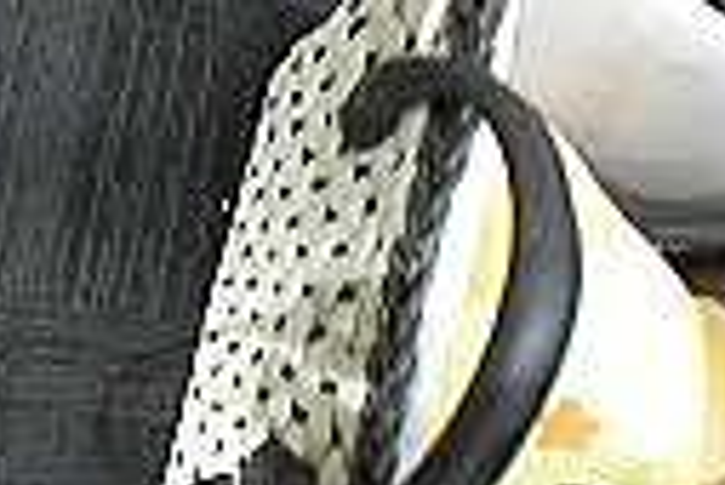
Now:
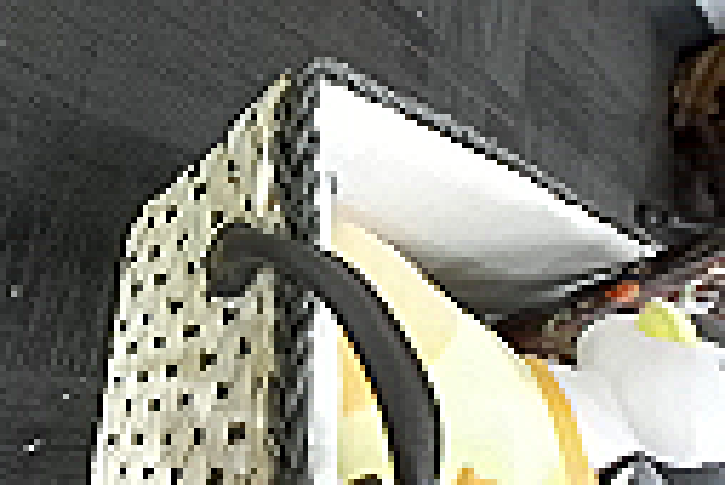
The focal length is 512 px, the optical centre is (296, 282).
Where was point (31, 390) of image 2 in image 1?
hidden
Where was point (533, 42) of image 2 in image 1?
out of view
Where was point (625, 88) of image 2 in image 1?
out of view
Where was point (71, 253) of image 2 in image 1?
hidden
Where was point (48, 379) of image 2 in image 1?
hidden
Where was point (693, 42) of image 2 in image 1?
out of view
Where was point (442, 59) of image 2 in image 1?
out of view
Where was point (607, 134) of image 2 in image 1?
out of view
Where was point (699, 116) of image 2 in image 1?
out of view
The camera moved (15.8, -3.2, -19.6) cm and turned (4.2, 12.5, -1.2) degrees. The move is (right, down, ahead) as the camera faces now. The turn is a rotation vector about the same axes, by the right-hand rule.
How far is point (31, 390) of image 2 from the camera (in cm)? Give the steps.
In image 1: hidden, so can't triangulate
Depth by eye: about 47.8 cm
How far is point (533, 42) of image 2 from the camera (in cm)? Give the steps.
In image 1: out of view, so can't triangulate
Depth by eye: about 106.5 cm
